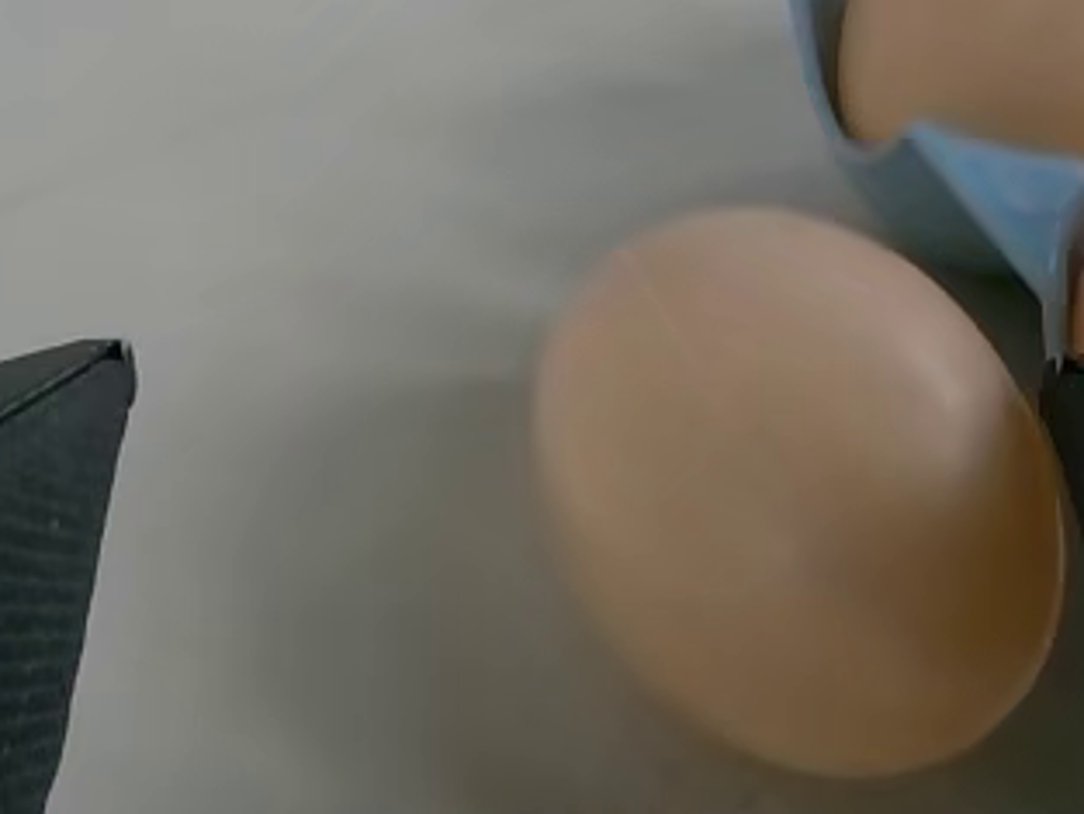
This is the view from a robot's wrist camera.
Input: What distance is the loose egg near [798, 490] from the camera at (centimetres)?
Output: About 9.4 centimetres
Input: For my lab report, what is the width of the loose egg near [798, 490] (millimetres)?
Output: About 46 millimetres
